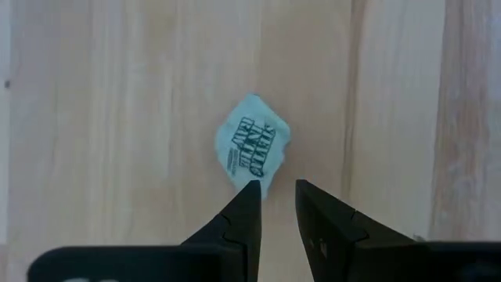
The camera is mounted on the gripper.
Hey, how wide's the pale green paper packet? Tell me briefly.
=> 37 millimeters
